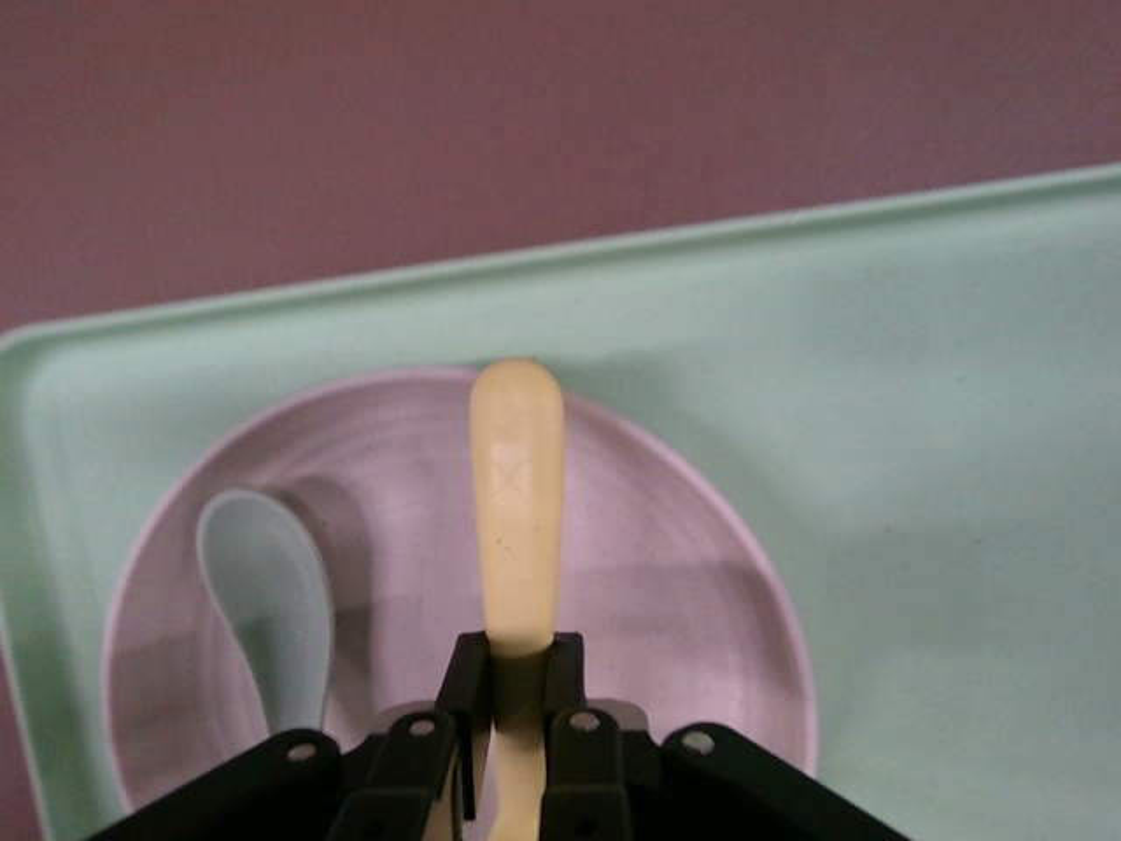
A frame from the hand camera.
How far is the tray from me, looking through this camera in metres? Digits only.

0.187

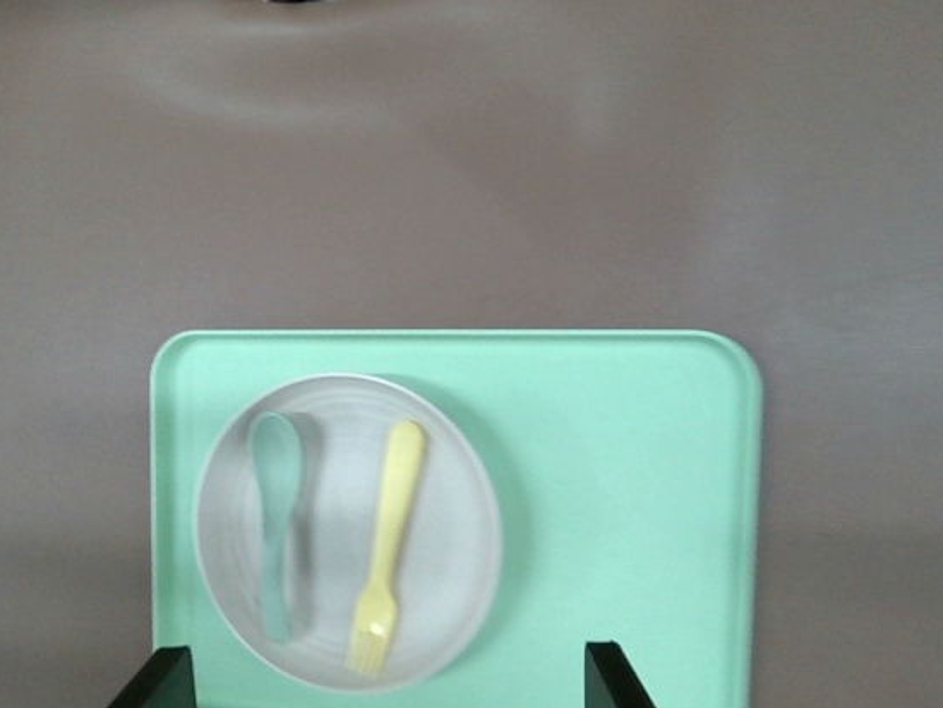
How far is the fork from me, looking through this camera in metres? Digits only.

0.415

